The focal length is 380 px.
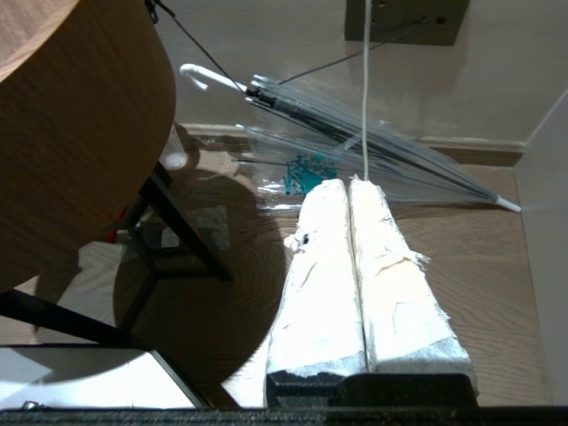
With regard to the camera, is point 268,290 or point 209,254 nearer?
point 209,254

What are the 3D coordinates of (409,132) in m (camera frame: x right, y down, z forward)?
(0.264, -0.168, 0.783)

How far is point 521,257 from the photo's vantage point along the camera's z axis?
2.295 feet

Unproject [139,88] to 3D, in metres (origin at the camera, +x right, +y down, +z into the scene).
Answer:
(-0.122, -0.105, 0.333)

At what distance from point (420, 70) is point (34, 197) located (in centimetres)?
58.8

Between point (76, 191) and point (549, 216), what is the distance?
2.346 feet

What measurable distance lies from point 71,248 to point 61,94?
0.446 feet

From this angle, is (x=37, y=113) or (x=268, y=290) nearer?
(x=37, y=113)

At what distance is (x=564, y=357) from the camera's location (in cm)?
56.5

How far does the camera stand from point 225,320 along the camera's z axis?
0.727m

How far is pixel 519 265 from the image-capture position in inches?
27.26

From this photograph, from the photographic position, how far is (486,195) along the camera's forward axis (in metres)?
0.739

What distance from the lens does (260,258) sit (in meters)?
0.768

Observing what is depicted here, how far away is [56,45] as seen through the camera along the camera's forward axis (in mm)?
248

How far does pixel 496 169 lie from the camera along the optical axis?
2.617 ft

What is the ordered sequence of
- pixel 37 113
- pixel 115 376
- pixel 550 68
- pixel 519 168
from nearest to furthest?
pixel 37 113
pixel 115 376
pixel 550 68
pixel 519 168

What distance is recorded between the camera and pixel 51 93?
0.256 metres

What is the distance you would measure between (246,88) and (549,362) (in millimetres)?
696

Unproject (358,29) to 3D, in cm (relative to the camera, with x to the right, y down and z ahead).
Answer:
(11.7, -28.4, 58.2)

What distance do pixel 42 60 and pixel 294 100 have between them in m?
0.461

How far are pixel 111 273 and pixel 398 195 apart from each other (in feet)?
1.955

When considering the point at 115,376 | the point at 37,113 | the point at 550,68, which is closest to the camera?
the point at 37,113

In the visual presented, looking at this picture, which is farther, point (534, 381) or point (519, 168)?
point (519, 168)
